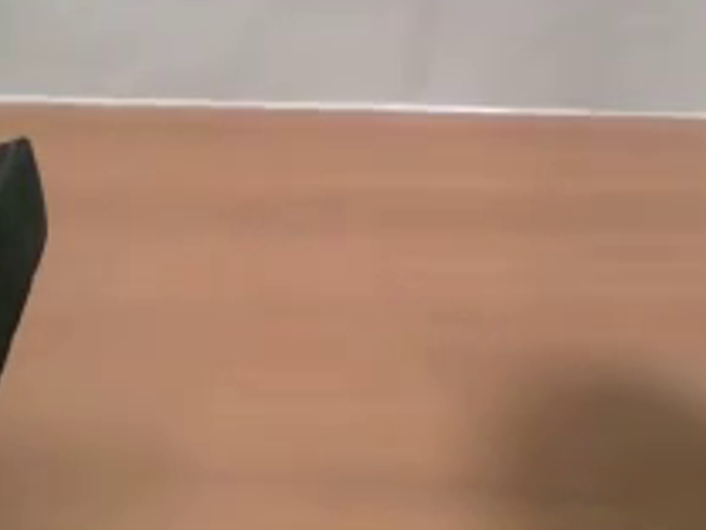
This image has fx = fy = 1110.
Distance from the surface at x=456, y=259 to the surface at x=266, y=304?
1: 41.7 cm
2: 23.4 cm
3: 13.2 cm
3
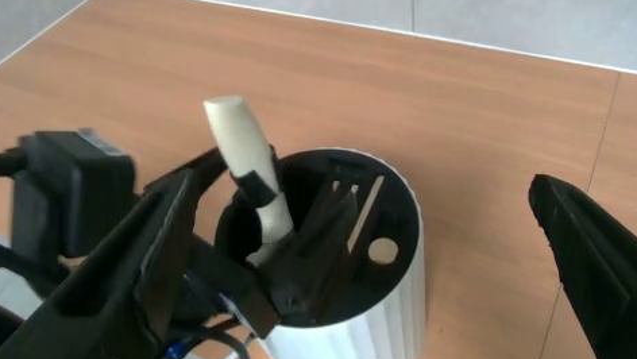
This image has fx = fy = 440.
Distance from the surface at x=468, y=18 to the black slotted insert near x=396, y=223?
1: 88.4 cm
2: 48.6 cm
2
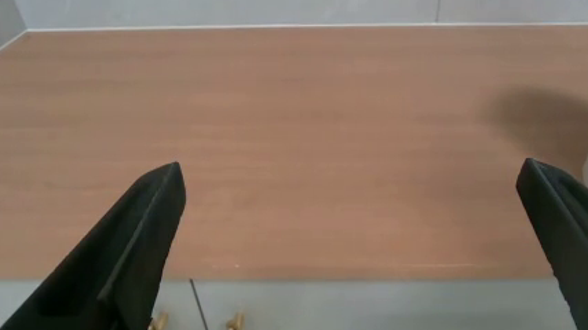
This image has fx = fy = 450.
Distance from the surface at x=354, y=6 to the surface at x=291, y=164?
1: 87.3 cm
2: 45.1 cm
2
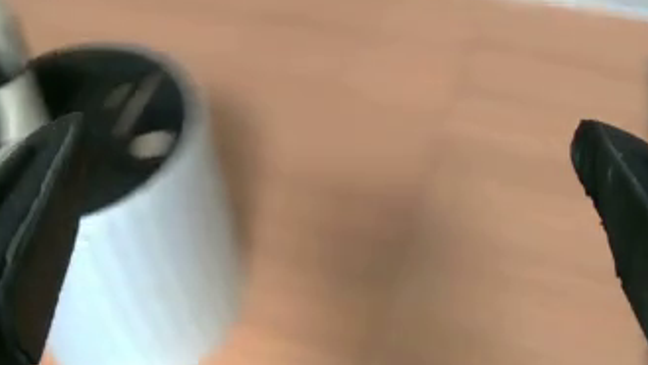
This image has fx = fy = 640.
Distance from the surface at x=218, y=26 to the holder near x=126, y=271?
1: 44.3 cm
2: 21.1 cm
1
